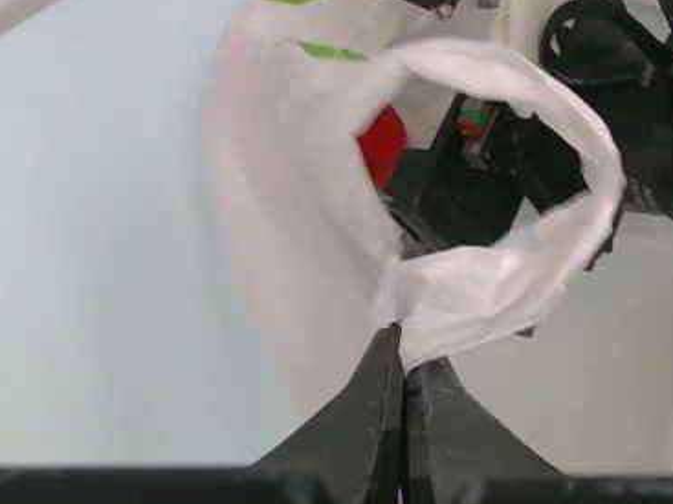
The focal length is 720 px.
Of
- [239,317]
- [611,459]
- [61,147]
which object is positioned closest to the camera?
[611,459]

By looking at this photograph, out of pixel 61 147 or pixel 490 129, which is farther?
pixel 61 147

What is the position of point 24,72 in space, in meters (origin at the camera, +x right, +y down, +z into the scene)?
(-0.214, -0.125, 0.529)

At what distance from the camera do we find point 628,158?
216mm

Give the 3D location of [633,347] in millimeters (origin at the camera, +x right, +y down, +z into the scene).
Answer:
(154, 49, 366)

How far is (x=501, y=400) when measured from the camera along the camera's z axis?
382 millimetres

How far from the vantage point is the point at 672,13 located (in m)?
0.140

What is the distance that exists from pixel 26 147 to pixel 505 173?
393mm

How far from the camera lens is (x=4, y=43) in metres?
0.540

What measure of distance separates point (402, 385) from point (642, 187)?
0.460ft

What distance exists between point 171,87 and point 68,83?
8.0cm

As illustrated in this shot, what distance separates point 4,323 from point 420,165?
1.226 ft

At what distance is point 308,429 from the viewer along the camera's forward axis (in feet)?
0.318

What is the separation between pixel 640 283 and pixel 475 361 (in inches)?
3.81

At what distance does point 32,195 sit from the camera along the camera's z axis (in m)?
0.509

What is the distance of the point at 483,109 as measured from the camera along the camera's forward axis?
0.713ft

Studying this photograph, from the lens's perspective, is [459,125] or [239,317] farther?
[239,317]

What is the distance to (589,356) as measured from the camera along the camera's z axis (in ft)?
1.222

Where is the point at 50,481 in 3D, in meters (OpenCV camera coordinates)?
(-0.015, 0.012, 0.039)

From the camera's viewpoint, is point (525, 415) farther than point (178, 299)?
No

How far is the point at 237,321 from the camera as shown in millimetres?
438

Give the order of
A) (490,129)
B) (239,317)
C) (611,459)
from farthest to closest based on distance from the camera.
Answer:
1. (239,317)
2. (611,459)
3. (490,129)

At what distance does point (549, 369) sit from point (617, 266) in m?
0.065
